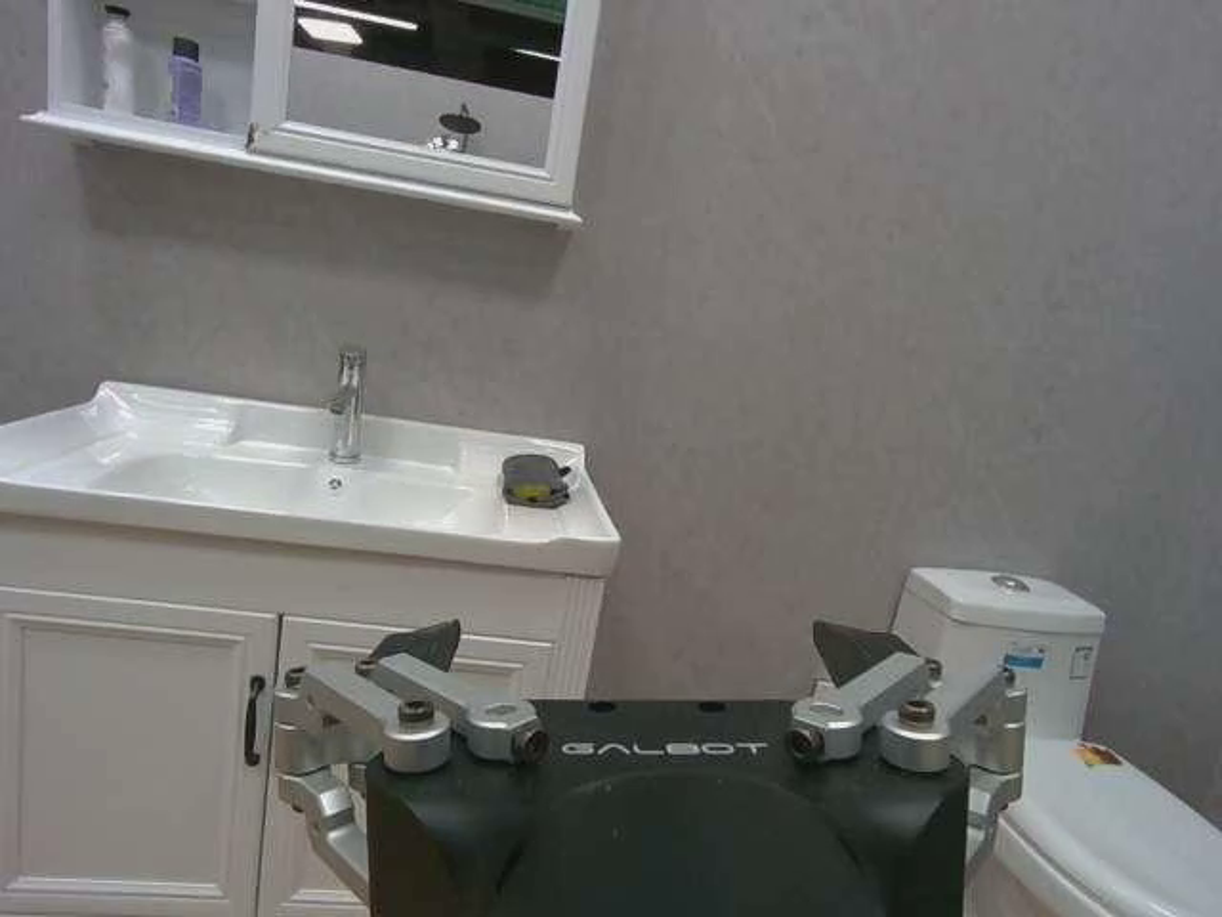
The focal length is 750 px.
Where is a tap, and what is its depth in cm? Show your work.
Position in the image: (346, 402)
Edge pixels: (341, 463), (348, 347)
Size in the image = sqrt((348 - 341)**2 + (463 - 347)**2) = 116 px
Actual size ~ 19.5 cm
Distance from the camera = focal length * actual size / size in the image = 750 * 19.5 / 116 = 126.1 cm
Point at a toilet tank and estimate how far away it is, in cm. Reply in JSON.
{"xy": [969, 619], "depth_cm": 134.0}
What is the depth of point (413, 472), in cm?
125.7
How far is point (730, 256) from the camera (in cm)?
131.3
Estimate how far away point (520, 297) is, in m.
1.289
